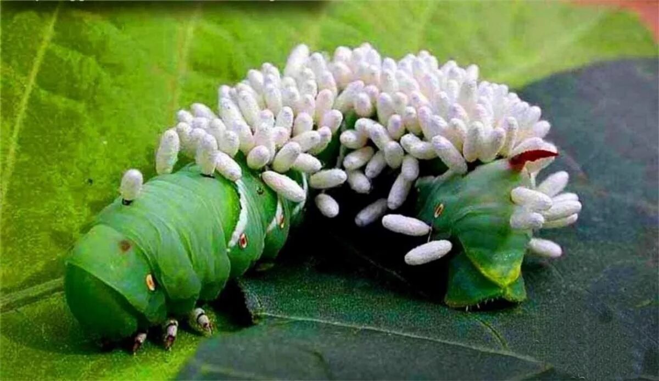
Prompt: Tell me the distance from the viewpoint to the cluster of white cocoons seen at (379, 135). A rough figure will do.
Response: Estimated at 5 in.

